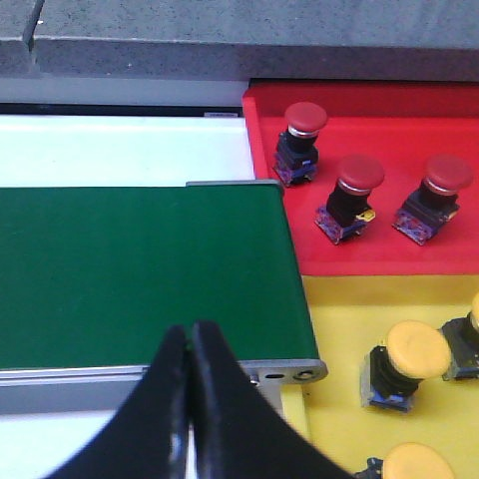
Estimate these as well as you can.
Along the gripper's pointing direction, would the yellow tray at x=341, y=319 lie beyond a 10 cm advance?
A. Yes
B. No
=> A. Yes
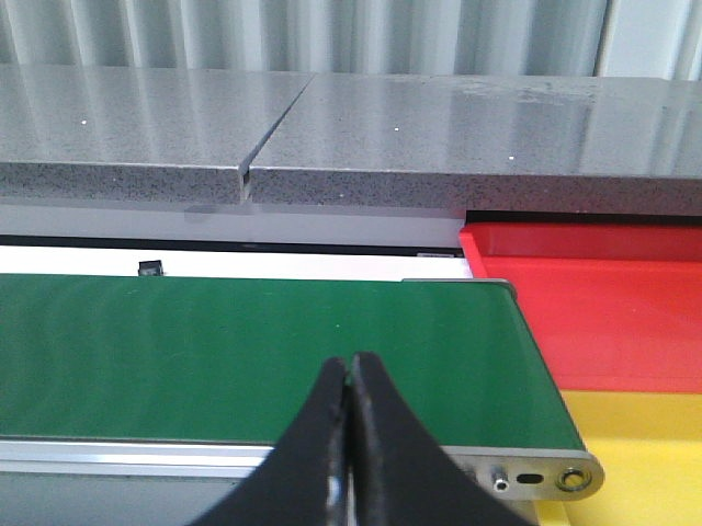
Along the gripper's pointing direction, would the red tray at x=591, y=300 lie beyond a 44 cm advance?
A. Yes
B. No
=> B. No
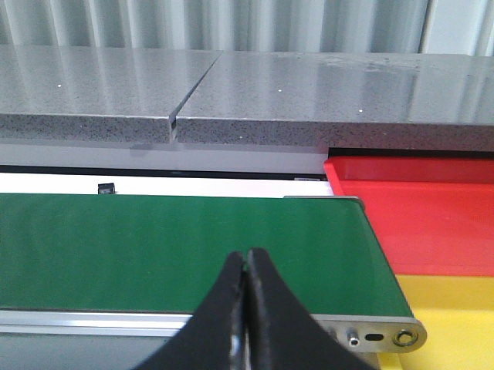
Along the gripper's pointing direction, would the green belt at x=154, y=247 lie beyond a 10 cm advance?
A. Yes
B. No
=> A. Yes
